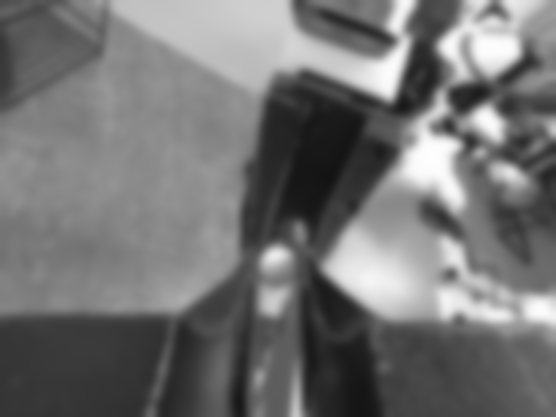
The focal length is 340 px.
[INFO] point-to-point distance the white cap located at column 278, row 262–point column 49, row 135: 0.484 m
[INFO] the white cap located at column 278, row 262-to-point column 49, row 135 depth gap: 0.336 m
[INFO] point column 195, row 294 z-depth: 0.481 m
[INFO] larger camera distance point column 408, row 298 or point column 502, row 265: point column 502, row 265
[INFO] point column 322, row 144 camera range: 0.180 m
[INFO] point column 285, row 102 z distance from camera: 0.154 m
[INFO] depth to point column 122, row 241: 0.461 m
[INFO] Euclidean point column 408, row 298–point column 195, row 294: 0.451 m
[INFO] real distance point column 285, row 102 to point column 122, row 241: 0.388 m
